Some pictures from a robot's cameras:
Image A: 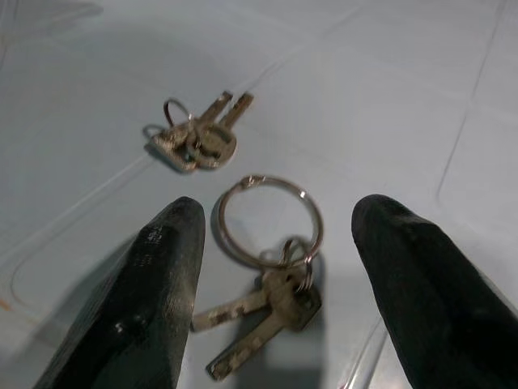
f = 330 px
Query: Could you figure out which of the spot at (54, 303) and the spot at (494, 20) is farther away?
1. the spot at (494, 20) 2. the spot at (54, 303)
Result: 1
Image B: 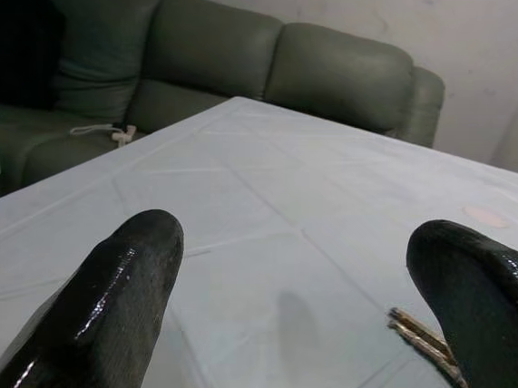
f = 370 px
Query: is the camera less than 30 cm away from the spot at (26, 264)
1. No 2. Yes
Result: 2
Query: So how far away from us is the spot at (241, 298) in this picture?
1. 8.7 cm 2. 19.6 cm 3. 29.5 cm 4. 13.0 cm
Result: 2
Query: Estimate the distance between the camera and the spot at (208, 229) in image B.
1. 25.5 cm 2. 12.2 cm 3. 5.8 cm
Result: 1
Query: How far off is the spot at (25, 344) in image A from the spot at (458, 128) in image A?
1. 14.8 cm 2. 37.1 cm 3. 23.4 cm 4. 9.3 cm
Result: 3
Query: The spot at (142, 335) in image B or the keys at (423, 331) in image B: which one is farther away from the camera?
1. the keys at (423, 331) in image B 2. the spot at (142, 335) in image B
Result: 1
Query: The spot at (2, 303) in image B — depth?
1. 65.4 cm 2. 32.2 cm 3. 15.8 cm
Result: 3
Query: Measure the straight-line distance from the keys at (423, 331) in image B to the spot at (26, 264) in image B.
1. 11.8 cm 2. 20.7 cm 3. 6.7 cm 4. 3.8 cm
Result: 2
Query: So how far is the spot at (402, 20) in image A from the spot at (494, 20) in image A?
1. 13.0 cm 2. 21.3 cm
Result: 1
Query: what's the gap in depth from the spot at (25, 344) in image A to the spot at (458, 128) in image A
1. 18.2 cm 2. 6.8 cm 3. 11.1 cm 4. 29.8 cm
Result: 3
